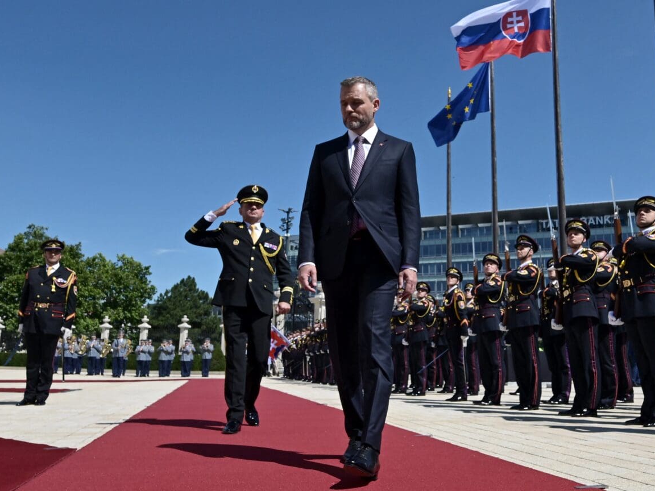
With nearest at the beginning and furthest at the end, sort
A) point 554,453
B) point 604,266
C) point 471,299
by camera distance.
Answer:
point 554,453 < point 604,266 < point 471,299

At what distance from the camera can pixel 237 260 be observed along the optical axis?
5824 mm

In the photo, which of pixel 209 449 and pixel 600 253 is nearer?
pixel 209 449

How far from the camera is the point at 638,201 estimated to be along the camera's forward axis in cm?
660

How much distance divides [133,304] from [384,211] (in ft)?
193

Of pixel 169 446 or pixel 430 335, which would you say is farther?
pixel 430 335

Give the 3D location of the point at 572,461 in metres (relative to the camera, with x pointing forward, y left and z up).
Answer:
(3.62, -1.38, -1.22)

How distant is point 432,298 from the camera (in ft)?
42.9

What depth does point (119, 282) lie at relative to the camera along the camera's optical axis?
59.5m

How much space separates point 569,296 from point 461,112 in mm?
13435

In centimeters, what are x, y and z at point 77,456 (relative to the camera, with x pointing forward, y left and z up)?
(372, 141, -119)

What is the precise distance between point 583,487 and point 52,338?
7.25m

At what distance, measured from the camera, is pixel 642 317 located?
20.1ft

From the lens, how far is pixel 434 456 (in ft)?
12.2

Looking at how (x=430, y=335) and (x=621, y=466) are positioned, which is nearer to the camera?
(x=621, y=466)

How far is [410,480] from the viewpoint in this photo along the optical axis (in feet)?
9.79

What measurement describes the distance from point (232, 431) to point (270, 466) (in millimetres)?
1795

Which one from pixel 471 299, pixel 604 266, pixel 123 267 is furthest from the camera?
pixel 123 267

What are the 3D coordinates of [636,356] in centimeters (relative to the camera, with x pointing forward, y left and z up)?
(639, -310, -112)

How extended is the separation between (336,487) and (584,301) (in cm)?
525

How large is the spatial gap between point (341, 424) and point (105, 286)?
184 ft

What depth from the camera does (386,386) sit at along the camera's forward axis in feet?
10.8

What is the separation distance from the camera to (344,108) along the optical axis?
3679 millimetres
